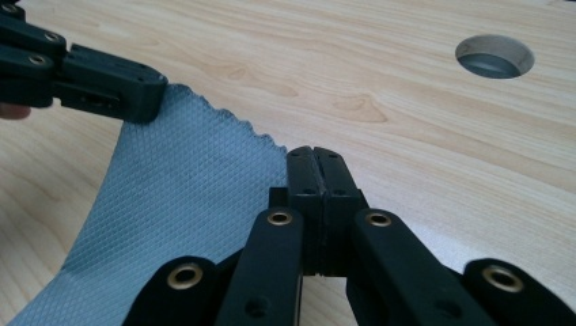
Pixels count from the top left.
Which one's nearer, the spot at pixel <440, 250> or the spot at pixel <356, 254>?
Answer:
spot at pixel <356, 254>
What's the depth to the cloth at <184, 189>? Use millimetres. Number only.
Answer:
128
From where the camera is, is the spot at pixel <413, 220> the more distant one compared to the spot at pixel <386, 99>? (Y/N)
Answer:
N
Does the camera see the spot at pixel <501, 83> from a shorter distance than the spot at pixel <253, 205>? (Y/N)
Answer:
N
